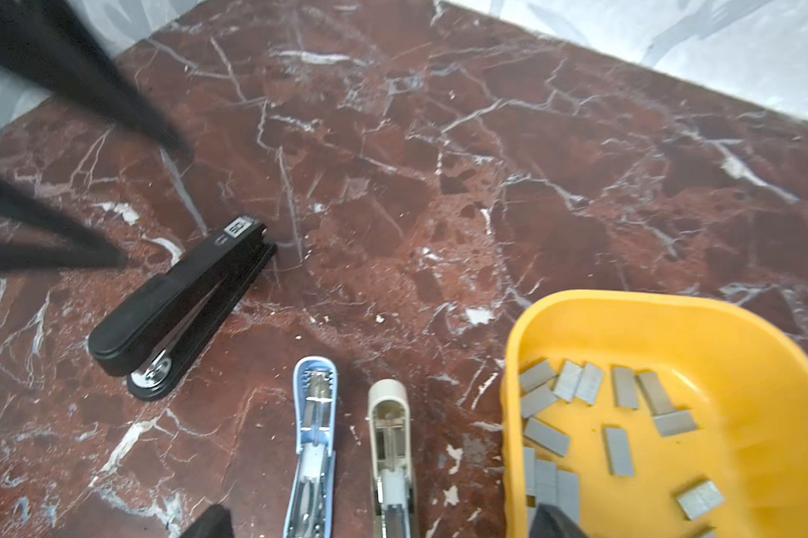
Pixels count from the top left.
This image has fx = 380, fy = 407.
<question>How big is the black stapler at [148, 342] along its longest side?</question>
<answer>About 14.5 centimetres</answer>
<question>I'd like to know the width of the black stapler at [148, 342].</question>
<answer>About 5.7 centimetres</answer>
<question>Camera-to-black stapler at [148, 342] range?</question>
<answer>About 24.8 centimetres</answer>
